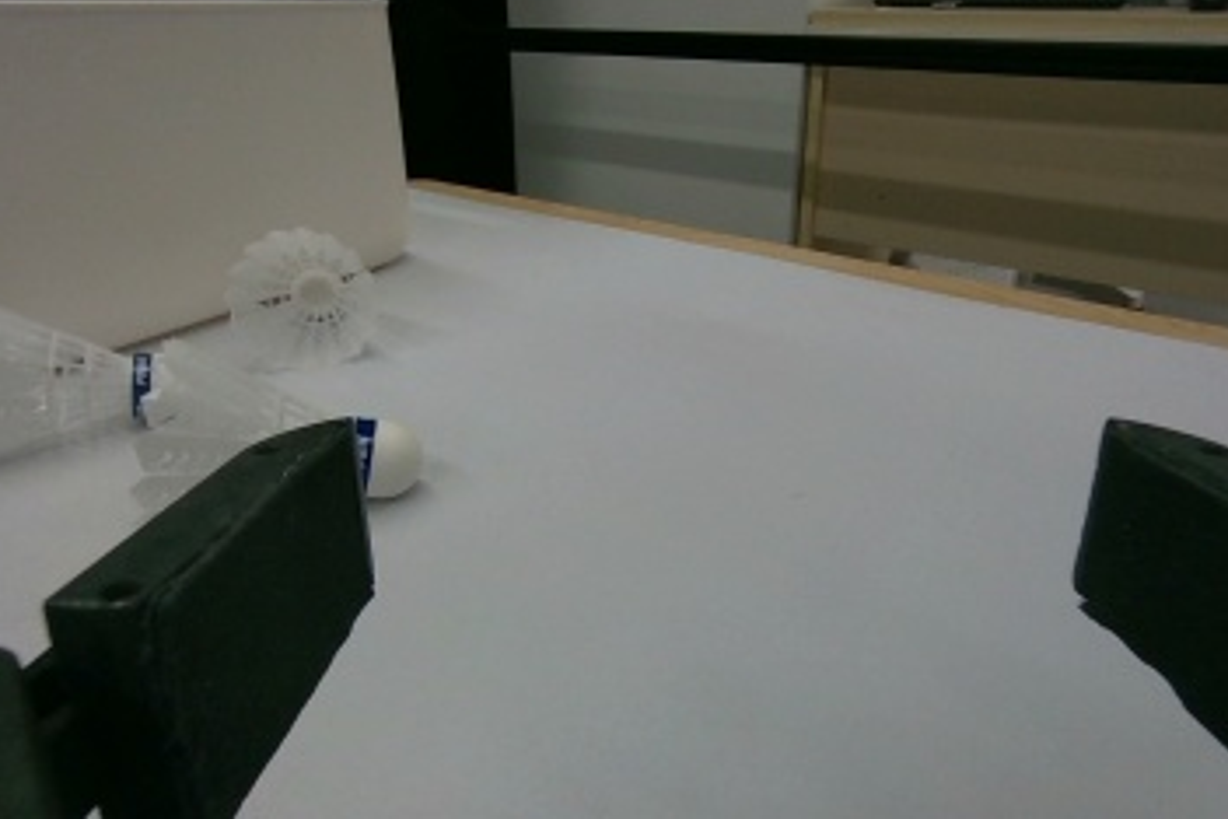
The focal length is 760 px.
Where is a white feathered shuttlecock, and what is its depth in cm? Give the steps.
Pixel: (302, 302)
Endpoints: (300, 229), (300, 365)
Size in the image = 365 − 229 = 136 px
Physical size ≈ 6.1 cm
Distance from the camera = focal length × physical size ÷ size in the image = 760 × 6.1 ÷ 136 = 34.1 cm
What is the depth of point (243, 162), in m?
0.37
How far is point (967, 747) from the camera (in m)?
0.17
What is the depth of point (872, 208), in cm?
146.8
